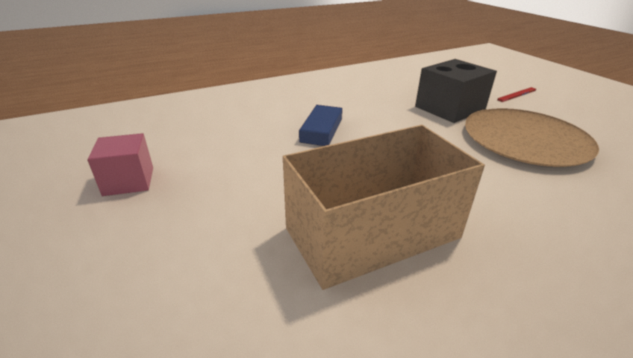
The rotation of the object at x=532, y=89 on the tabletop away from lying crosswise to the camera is 33°.
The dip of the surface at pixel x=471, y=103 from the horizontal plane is 90°.
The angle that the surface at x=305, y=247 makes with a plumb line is 0°.
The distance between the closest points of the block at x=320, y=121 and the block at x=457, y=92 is 11 cm.
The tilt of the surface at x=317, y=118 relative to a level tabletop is 0°.
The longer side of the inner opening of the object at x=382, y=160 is 12 cm.
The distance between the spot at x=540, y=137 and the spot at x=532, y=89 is 16 cm.
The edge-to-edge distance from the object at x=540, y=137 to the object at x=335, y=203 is 12 cm.
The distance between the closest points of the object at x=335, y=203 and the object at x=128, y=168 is 14 cm.
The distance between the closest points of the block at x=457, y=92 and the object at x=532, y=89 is 4 cm.
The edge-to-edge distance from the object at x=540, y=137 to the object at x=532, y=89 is 5 cm.
